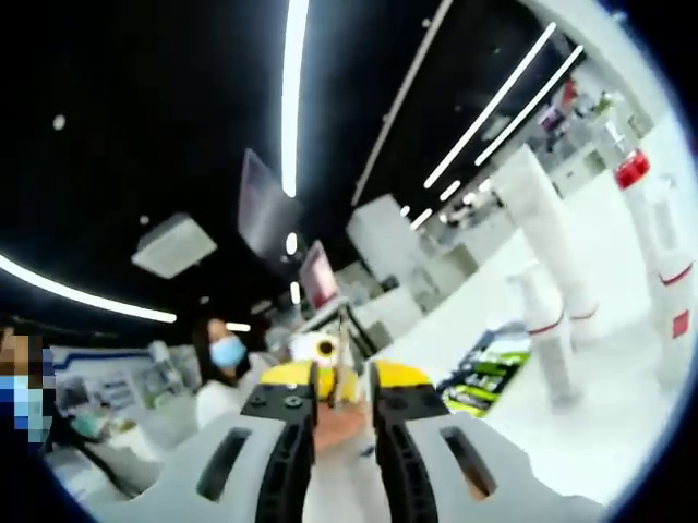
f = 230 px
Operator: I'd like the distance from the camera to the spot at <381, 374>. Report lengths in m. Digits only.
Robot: 0.096
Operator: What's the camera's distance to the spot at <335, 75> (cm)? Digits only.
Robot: 189.9
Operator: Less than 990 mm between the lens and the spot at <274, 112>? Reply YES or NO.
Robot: NO
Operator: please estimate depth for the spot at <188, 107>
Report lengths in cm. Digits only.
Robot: 133.9
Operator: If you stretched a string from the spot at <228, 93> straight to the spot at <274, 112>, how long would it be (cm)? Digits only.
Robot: 57.2
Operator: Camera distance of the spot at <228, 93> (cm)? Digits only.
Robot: 147.2
